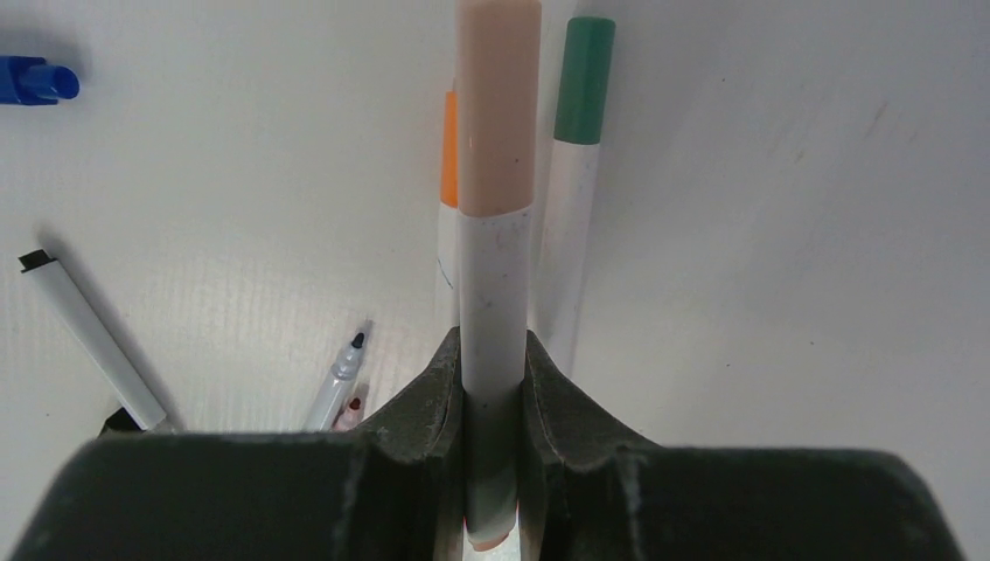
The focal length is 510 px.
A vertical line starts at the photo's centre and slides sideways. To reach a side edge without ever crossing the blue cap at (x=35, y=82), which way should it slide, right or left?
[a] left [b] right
b
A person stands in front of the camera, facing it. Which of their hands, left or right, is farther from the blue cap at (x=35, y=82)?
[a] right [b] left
b
